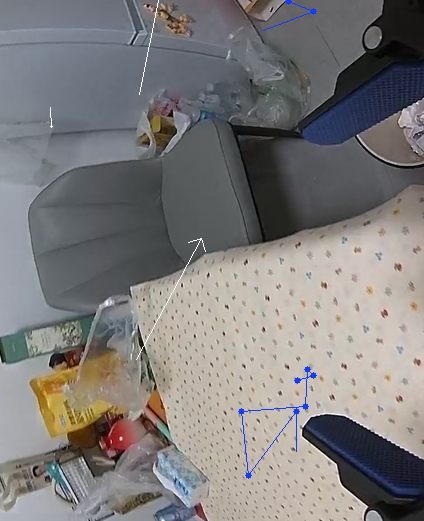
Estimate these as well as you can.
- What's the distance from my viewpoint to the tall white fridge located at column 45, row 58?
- The distance between the lens and the tall white fridge located at column 45, row 58 is 78.1 centimeters.
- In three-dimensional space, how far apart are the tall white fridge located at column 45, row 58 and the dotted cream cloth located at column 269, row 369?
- Measured point to point, the tall white fridge located at column 45, row 58 and the dotted cream cloth located at column 269, row 369 are 98.7 centimeters apart.
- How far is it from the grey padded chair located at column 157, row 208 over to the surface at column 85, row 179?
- From the grey padded chair located at column 157, row 208 to the surface at column 85, row 179 it is 27.5 centimeters.
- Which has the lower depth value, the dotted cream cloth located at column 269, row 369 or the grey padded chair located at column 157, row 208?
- Out of the dotted cream cloth located at column 269, row 369 and the grey padded chair located at column 157, row 208, closest to the camera is the dotted cream cloth.
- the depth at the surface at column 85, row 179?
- In this image, the depth of the surface at column 85, row 179 is roughly 102.5 centimeters.
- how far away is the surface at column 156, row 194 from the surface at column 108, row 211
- The 3D distance between the surface at column 108, row 211 and the surface at column 156, row 194 comes to 17.6 centimeters.
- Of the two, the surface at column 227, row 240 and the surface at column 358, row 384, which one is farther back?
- In terms of distance to the camera, between the surface at column 227, row 240 and the surface at column 358, row 384 the larger belongs to the surface at column 227, row 240.
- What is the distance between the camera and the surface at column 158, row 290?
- The distance between the lens and the surface at column 158, row 290 is 66.0 centimeters.
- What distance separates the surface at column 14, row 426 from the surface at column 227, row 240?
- The 3D distance between the surface at column 14, row 426 and the surface at column 227, row 240 comes to 92.3 centimeters.
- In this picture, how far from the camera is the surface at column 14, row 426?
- From the lens, the surface at column 14, row 426 is about 90.4 centimeters away.
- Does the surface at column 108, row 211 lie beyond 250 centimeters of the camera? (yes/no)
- No
